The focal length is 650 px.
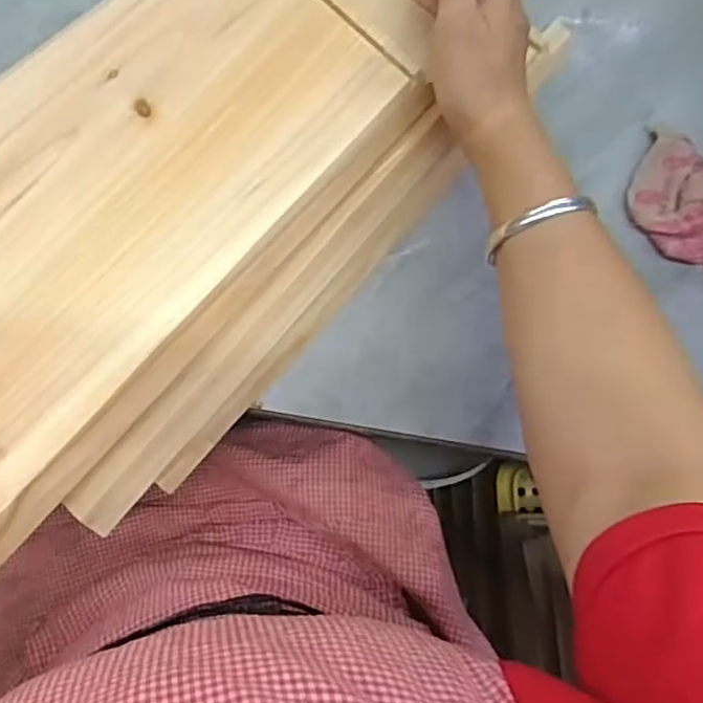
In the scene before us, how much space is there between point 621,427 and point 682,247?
243mm

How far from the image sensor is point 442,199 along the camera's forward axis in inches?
19.69

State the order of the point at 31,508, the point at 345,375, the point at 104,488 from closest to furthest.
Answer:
the point at 31,508, the point at 104,488, the point at 345,375

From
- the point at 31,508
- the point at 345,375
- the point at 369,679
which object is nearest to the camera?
the point at 369,679

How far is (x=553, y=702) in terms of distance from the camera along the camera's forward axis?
0.832 feet

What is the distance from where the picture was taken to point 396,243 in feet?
1.61

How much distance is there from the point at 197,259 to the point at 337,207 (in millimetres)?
104

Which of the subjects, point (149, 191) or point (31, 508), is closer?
point (31, 508)

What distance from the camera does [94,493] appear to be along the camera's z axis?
383mm

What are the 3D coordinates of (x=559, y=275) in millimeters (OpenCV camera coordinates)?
(102, -38, 357)

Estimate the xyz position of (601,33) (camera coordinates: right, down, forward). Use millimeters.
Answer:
(184, -243, 552)

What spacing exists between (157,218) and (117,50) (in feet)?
0.40

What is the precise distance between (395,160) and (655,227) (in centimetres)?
19.9

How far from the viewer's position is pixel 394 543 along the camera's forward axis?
0.47m

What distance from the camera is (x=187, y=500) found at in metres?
0.55

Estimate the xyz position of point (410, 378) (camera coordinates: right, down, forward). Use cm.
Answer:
(3.8, 2.0, 47.7)

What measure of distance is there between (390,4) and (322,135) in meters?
0.11

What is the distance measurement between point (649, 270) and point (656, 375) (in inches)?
8.50

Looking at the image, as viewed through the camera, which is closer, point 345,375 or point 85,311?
point 85,311

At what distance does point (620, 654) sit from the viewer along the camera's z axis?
26.2 centimetres

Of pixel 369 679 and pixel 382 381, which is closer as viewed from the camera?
pixel 369 679

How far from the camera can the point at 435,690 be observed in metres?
0.25

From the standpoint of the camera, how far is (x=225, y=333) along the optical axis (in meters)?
0.41
